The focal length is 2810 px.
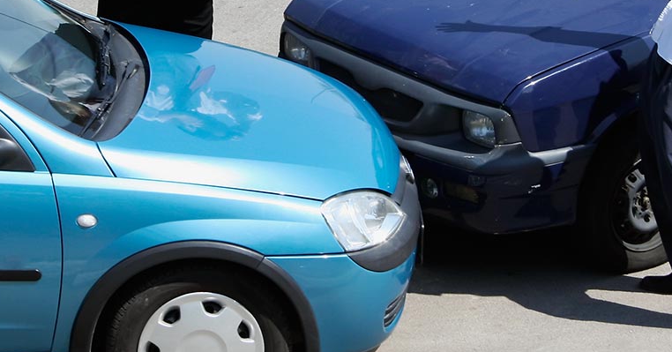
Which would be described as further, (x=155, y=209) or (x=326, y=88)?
(x=326, y=88)

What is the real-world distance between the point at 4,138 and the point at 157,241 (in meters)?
0.59

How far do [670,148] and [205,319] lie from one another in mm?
2427

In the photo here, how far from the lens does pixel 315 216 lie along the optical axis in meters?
9.27

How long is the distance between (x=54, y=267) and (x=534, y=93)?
8.55 feet

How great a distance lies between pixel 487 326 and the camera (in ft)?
37.2

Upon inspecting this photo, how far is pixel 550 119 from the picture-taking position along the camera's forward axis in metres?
11.0

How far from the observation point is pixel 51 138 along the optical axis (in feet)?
29.6

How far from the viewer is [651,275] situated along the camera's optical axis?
12.2m

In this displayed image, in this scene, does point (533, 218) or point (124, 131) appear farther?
point (533, 218)

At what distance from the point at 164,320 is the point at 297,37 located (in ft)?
12.1

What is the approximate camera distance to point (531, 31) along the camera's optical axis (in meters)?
11.7

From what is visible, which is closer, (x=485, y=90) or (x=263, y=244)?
(x=263, y=244)

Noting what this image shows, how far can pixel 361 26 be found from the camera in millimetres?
12208

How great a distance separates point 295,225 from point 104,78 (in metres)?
1.46

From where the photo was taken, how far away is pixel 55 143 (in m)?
9.02

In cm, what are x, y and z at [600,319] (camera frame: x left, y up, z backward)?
(-108, -59, -1150)

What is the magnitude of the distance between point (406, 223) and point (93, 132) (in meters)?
1.23

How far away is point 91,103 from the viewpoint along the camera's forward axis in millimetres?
9848

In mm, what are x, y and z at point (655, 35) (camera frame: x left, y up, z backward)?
(-1257, 551, -11031)

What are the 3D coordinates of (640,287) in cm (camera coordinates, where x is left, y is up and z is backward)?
(-131, -48, -1205)
